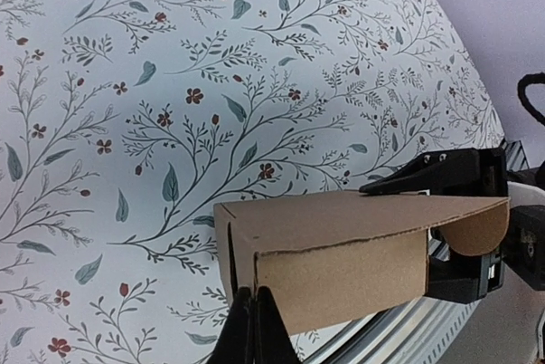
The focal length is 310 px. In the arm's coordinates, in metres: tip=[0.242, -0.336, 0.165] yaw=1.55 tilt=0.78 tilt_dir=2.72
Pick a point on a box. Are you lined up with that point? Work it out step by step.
Box: at (341, 255)
Spot straight below the gripper: (182, 255)
Gap right in the picture ≈ 0.052 m
Gap up in the picture ≈ 0.010 m
Picture right, in the arm's axes = (cos(yaw), sin(yaw)) = (cos(1.55), sin(1.55)) = (0.021, 1.000)
Picture up, in the arm's axes = (-sin(yaw), cos(yaw)) = (-1.000, 0.021)
Move = gap right · picture right + gap up · picture up = 0.052 · (0.021, 1.000) + 0.010 · (-1.000, 0.021) = (-0.009, 0.052) m
Target = tip + move = (0.242, -0.336) + (-0.009, 0.052) = (0.233, -0.284) m
Length of the move = √((-0.009)² + 0.052²) = 0.053 m
Lined up (within 0.02 m)? 0.053 ≥ 0.02, so no
